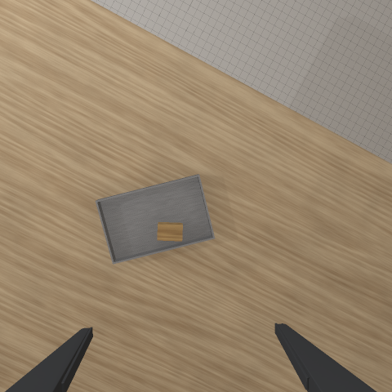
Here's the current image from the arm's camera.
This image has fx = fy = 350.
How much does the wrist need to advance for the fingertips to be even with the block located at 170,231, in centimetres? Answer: 28.2 cm.
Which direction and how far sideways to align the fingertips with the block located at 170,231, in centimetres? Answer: Left by 1.3 cm.
